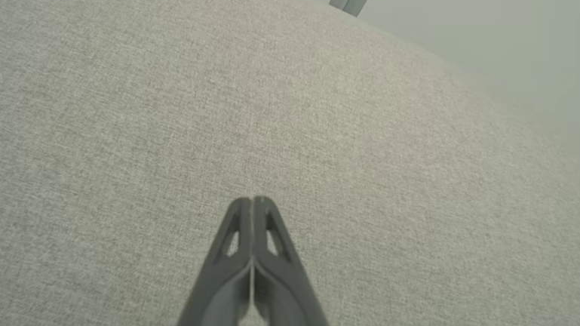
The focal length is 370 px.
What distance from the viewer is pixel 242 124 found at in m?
0.217

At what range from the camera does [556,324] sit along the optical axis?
0.230 m

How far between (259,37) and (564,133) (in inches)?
15.90

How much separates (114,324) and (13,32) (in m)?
0.171

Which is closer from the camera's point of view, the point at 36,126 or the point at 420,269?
the point at 36,126

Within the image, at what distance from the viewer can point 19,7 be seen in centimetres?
20.3

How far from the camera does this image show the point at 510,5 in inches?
32.14

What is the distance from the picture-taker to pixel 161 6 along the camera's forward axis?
0.267m

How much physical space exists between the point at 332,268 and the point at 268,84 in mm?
132

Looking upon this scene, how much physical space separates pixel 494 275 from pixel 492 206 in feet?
0.195

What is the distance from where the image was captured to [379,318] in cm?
18.0

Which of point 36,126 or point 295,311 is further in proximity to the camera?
point 36,126

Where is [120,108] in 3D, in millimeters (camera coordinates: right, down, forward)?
(-89, -29, 185)

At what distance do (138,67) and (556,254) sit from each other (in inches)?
12.03

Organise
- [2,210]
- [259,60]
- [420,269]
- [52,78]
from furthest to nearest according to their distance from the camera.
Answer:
1. [259,60]
2. [420,269]
3. [52,78]
4. [2,210]

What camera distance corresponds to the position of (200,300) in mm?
66

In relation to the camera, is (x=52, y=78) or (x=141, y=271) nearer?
(x=141, y=271)

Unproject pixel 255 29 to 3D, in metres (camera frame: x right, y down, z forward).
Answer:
(-0.029, -0.108, 0.304)

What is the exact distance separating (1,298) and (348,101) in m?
0.243

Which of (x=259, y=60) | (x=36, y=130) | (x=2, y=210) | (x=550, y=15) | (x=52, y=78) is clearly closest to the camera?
(x=2, y=210)

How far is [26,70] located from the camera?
17.4cm

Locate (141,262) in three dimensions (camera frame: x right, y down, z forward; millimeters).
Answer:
(-62, 42, 144)

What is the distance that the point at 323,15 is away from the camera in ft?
1.311
